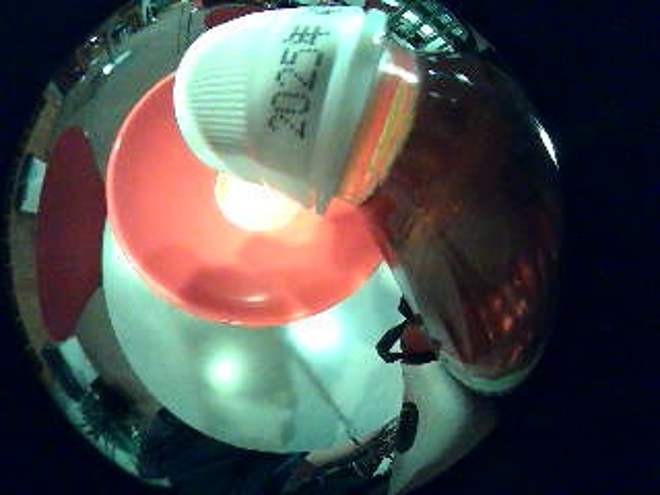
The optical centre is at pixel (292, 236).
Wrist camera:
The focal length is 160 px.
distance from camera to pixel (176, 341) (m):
0.139
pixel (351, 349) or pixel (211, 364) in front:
pixel (211, 364)
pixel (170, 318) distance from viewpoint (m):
0.136
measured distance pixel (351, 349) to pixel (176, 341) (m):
0.222
